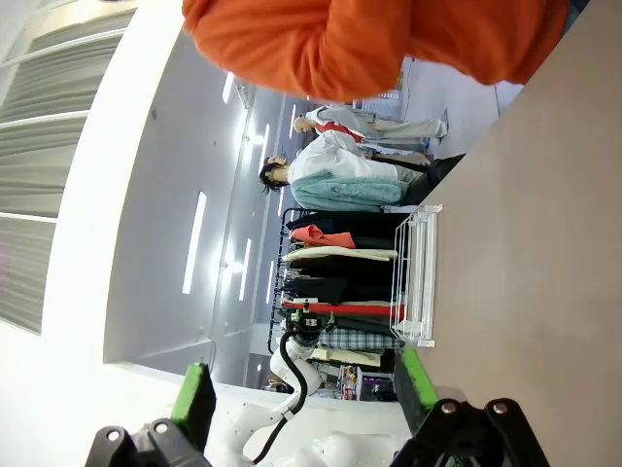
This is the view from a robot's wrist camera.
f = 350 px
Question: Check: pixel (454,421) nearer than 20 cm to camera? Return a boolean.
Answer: True

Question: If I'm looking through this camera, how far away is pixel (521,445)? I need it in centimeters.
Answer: 7.3 cm

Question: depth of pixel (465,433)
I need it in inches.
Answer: 3.5 in

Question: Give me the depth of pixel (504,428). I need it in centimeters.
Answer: 8.1 cm

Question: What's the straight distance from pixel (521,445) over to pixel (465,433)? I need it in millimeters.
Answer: 19 mm

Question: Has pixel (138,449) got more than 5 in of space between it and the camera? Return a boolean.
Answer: False

